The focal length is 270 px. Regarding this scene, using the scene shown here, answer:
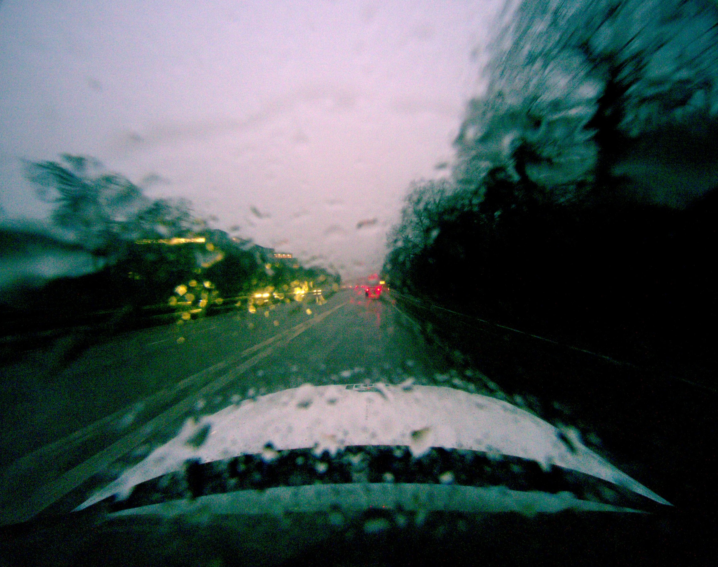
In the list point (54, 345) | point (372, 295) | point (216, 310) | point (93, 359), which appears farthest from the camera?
point (372, 295)

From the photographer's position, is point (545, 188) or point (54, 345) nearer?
point (545, 188)

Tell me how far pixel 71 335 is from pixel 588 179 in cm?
1523

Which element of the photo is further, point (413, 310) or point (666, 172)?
point (413, 310)

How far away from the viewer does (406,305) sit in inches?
715

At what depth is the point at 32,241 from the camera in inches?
1221

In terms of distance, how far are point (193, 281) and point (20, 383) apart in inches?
1694

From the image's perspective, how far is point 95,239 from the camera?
104ft

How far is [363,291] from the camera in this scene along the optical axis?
27.4 m

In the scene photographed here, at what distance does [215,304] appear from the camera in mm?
18388

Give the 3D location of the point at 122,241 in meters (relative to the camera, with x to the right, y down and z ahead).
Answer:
(-27.57, -4.54, 30.68)

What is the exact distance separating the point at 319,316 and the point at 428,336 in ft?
21.7

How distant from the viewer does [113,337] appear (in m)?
9.58

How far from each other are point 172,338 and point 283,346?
4.77 m

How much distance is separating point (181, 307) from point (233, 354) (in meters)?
12.3

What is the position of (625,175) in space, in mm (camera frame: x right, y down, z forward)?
(3296, -1316, 3380)

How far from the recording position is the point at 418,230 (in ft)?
146

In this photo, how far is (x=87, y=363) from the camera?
6121 mm

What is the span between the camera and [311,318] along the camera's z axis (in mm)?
12211

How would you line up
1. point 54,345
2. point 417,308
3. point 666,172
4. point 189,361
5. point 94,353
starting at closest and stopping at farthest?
point 666,172, point 189,361, point 94,353, point 54,345, point 417,308

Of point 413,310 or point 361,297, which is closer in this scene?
point 413,310

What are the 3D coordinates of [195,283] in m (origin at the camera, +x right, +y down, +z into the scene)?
(-26.80, 0.22, 42.86)

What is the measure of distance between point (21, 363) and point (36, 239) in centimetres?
3913
